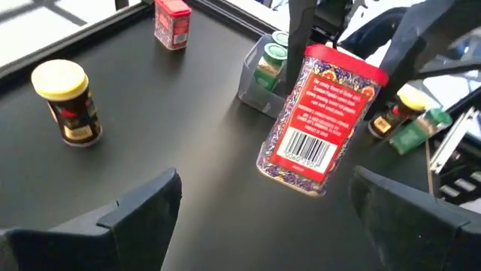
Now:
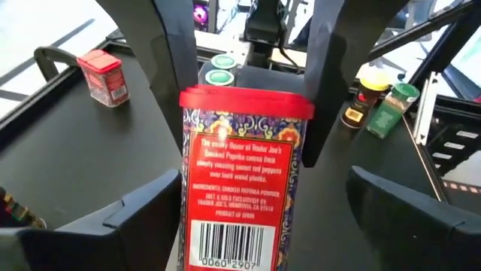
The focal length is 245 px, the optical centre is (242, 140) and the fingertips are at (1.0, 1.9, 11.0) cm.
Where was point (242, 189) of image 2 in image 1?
[326, 116]
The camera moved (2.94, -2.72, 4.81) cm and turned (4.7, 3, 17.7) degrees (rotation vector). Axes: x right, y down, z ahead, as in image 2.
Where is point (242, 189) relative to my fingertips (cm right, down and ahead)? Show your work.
Match in image 1: (326, 116)
Lens distortion: small
Corrected for the turn = (326, 116) rotated by (-4.7, -3, -17.7) degrees = (304, 114)
Parallax in y = 114 - 189 = -75 px
Pixels from centre = 114 - 140 = -26 px
Depth = (focal length * move down - pixels from centre * move ahead) / parallax = (245 * (-2.72) - (-26) * 4.81) / (-75) = (-666.4 - (-125.06)) / (-75) = -541.34 / (-75) = 7.2 cm
Right of the camera = (x - centre x) * depth / focal length = (242 - 242) * 7.2 / 245 = 0.0 cm
Down from the camera = (y - centre y) * depth / focal length = (189 - 140) * 7.2 / 245 = 1.4 cm
From the fingertips = (right, down, depth) - fingertips = (0.0, 1.4, 7.2) - (1.0, 1.9, 11.0) = (-1.0, -0.5, -3.8) cm
Between the fingers? maybe
